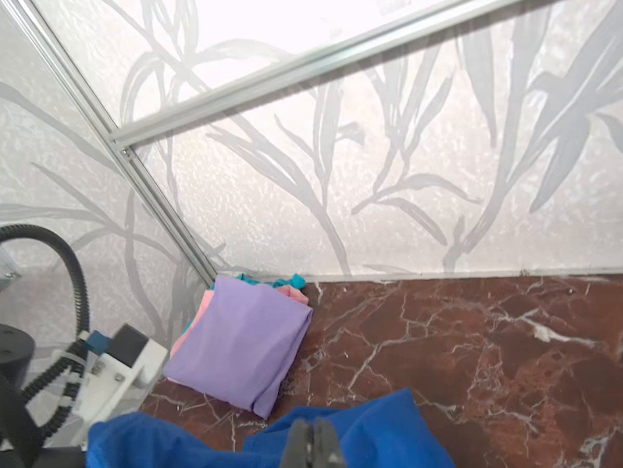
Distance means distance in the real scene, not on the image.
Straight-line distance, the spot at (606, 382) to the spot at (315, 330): 40.7 cm.
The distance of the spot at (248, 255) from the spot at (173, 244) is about 19.1 cm.
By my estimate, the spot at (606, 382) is 40.5 cm from the camera.
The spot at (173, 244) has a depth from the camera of 86.8 cm.
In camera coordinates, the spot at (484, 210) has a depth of 55.3 cm.
